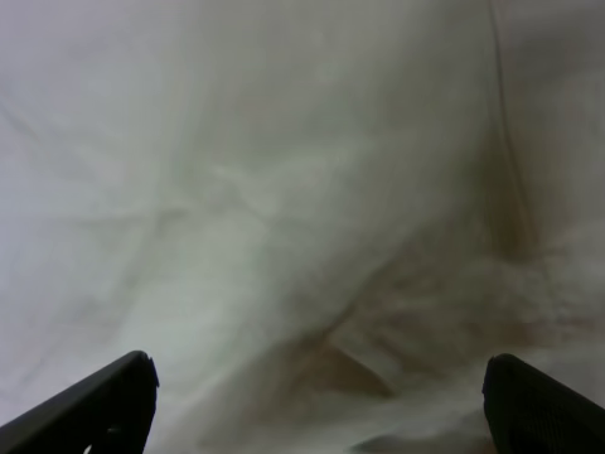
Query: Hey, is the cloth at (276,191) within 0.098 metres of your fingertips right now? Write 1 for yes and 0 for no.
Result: 1
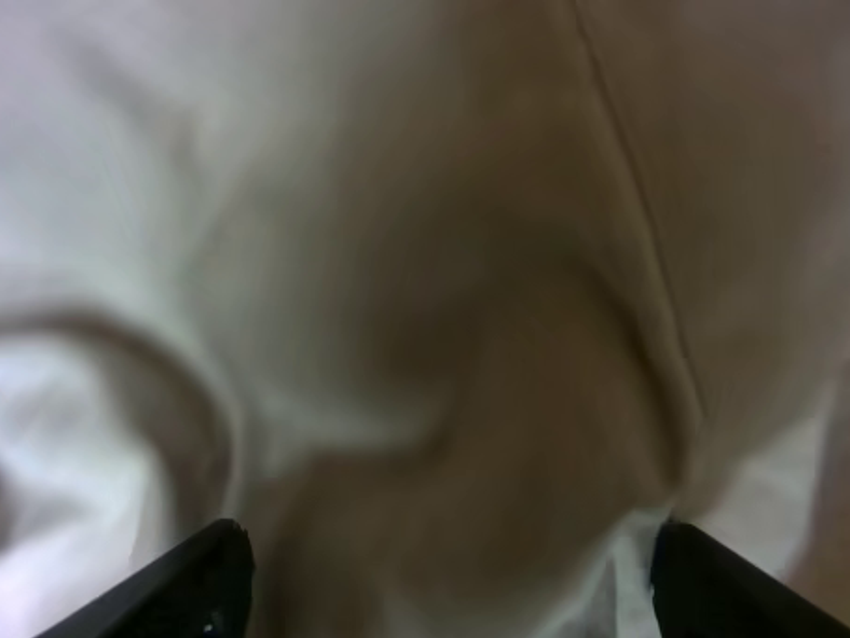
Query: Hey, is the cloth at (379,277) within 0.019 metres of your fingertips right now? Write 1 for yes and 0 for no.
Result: 0
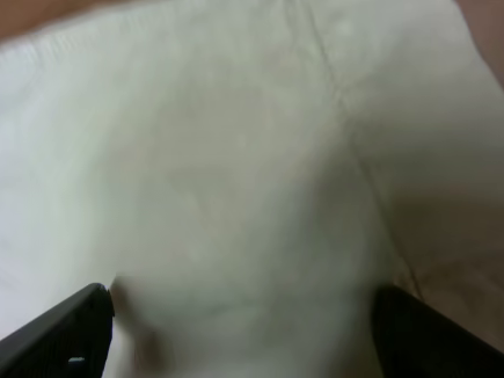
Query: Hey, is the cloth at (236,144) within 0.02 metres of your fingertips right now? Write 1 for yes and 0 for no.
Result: 0
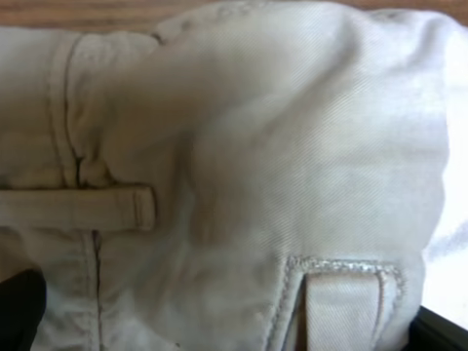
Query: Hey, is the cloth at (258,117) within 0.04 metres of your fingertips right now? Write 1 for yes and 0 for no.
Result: 0
